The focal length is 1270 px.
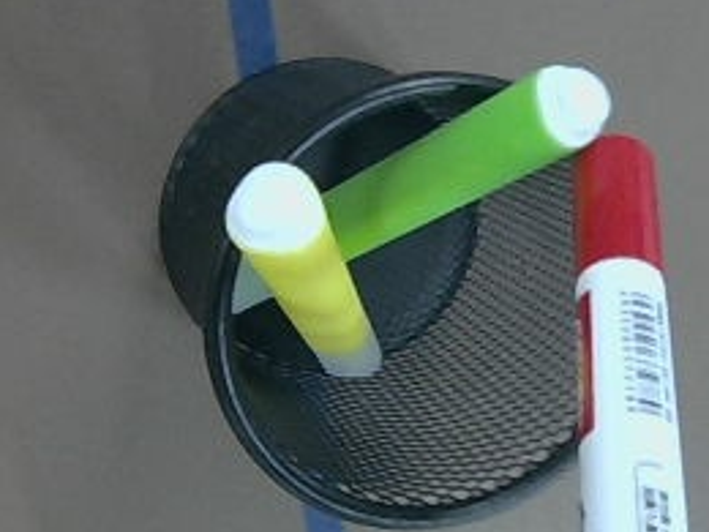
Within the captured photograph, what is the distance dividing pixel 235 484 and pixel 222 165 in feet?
0.29

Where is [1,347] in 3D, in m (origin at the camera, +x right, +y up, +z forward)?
(-0.080, -0.019, 0.306)

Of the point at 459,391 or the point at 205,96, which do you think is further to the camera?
the point at 205,96

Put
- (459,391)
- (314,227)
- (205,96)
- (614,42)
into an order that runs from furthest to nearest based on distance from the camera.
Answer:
(614,42) > (205,96) > (459,391) > (314,227)

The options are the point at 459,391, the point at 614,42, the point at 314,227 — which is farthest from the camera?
the point at 614,42

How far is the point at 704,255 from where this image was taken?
1.133ft

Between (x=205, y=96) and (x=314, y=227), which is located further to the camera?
(x=205, y=96)

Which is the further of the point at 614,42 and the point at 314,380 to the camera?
the point at 614,42

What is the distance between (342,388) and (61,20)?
0.335 ft

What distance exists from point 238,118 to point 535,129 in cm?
11.1

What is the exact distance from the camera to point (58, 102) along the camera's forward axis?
29.6cm

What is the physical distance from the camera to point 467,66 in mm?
317

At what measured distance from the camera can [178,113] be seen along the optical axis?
303mm

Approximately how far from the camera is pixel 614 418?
162 mm

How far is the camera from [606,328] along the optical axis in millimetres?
172

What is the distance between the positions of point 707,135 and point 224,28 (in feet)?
0.43

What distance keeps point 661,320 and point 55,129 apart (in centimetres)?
17.0

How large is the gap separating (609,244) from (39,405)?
0.17 m

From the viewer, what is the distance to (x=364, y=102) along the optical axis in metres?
0.24

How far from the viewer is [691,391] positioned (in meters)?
0.35

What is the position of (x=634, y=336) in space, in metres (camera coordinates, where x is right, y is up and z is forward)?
(0.038, -0.010, 0.170)

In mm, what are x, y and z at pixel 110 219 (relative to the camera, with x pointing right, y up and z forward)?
(-55, 11, 305)

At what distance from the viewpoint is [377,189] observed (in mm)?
230
